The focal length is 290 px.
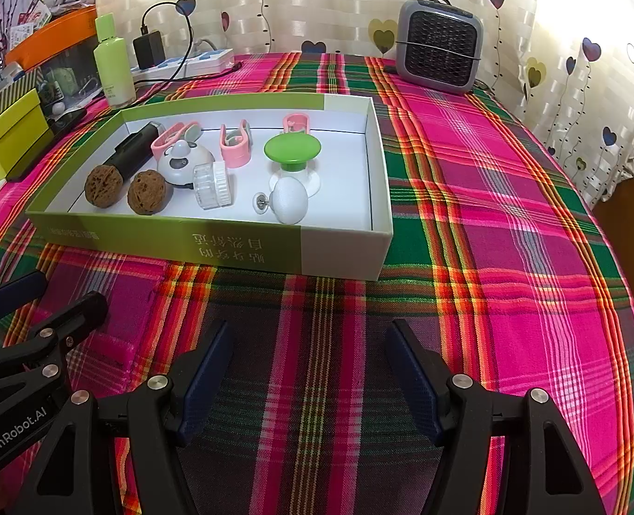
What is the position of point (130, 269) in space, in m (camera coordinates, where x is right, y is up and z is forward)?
(-0.107, -0.007, 0.140)

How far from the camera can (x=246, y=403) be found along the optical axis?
0.10 m

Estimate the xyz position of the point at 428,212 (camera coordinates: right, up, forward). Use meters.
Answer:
(0.070, 0.028, 0.169)

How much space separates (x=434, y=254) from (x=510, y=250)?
0.06 m

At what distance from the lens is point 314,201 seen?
6.78 inches

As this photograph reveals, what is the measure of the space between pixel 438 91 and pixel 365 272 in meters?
0.34

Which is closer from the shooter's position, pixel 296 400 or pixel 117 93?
pixel 296 400

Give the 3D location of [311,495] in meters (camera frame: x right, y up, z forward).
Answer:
(-0.001, -0.091, 0.081)

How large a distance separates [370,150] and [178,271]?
147mm

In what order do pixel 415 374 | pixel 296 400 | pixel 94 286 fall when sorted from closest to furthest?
pixel 415 374 → pixel 296 400 → pixel 94 286

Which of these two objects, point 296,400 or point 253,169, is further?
point 253,169

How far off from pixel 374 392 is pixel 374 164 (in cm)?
12.9

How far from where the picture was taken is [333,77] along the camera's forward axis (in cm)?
33.1

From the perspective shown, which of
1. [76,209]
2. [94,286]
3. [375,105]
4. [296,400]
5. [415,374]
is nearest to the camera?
[415,374]

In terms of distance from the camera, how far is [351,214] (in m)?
0.17

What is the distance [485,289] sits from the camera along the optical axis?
13.7cm

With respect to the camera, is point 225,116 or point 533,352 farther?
point 225,116

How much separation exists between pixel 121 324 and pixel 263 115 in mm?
188

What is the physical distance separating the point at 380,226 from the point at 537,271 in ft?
0.38

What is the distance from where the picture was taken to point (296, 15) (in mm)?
385

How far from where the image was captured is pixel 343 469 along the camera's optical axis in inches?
3.47

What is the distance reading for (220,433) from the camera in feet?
0.31

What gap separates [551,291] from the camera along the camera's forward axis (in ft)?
0.45
